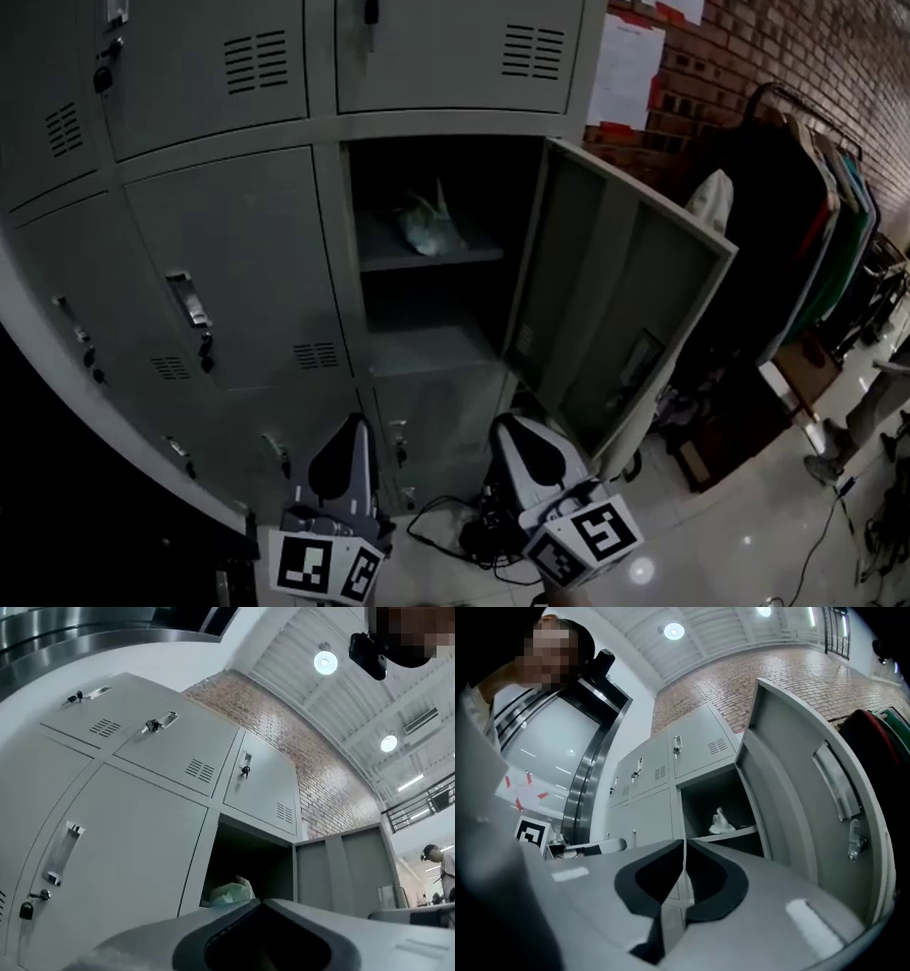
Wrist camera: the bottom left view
I want to know how far pixel (319, 760) is from the camera. Give it in m. 2.22
The bag located at (230, 890) or pixel (253, 793): which one is farther away from the camera? pixel (253, 793)
Give me the direct distance from pixel (334, 731) to the bag located at (230, 890). Give it in m. 4.79
